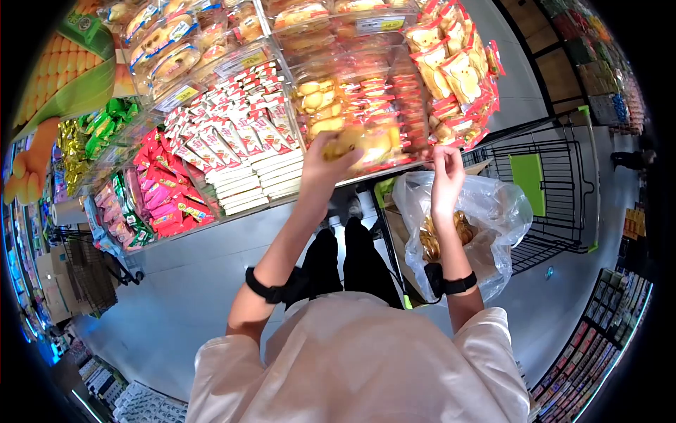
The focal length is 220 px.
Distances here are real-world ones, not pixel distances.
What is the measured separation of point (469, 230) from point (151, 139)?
1.01 meters

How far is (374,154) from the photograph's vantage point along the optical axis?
293mm

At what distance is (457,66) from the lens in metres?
0.21

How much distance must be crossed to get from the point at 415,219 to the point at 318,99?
0.34 m

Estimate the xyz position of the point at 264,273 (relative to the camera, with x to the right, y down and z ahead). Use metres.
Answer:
(-0.095, 0.086, 0.284)

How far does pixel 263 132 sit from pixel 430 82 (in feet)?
0.89

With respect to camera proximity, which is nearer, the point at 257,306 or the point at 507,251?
the point at 257,306

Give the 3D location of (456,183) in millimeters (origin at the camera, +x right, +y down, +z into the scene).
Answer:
(187, -43, 287)

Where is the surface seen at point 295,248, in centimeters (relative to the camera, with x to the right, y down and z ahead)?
(-5.1, 5.0, 29.4)

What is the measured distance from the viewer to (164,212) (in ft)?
1.39

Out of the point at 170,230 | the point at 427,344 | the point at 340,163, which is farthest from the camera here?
the point at 170,230

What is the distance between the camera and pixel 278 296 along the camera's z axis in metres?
0.30

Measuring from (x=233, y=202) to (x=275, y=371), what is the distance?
0.37 meters

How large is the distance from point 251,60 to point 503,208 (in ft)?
2.16

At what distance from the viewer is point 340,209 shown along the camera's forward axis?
1.33 metres

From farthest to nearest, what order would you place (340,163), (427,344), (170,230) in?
(170,230), (340,163), (427,344)

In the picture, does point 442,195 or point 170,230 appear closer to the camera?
point 442,195

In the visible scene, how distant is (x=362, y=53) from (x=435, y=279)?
44.9cm

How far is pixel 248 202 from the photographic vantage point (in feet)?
1.48

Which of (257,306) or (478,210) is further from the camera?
(478,210)

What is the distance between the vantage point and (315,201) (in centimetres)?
28.0

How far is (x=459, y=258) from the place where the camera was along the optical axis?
29.7 centimetres

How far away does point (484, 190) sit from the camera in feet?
1.55
